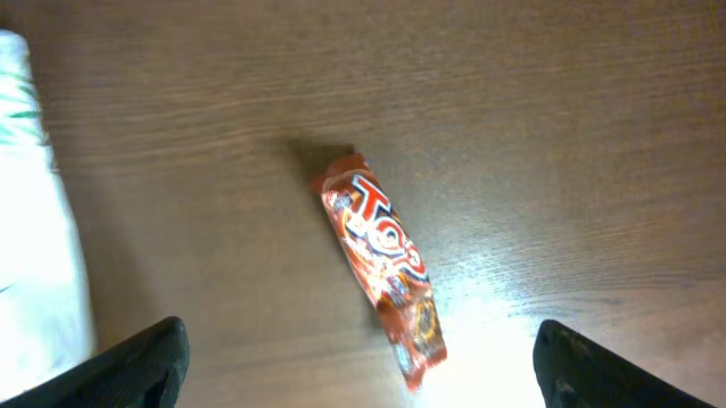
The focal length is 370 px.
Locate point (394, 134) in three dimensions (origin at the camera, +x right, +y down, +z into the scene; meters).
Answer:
(0.021, -0.047, 0.251)

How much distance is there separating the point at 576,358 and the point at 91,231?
26.4 centimetres

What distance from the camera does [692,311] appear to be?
337 mm

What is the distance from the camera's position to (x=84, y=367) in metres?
0.066

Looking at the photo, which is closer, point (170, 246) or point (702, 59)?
point (170, 246)

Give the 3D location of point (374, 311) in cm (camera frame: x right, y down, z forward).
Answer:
(0.9, 8.1, 27.7)

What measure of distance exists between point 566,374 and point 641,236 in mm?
293

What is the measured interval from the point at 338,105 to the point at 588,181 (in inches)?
8.00

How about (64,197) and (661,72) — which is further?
(661,72)

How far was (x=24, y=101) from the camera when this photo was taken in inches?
7.48

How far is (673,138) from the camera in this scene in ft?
0.963

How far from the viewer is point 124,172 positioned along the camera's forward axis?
0.738ft

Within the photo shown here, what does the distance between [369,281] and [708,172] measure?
11.83 inches

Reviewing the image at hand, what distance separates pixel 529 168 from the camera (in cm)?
27.5

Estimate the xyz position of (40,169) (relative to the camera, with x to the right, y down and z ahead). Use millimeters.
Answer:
(-175, -19, 197)

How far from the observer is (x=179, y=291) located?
247 millimetres

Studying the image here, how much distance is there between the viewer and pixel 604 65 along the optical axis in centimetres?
26.9

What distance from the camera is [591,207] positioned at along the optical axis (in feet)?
0.961

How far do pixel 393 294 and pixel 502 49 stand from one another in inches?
7.23

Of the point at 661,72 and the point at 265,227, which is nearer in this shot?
the point at 265,227

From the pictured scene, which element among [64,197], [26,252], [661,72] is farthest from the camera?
[661,72]

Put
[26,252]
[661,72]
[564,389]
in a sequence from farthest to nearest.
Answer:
[661,72]
[26,252]
[564,389]

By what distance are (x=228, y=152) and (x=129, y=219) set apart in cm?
7.6
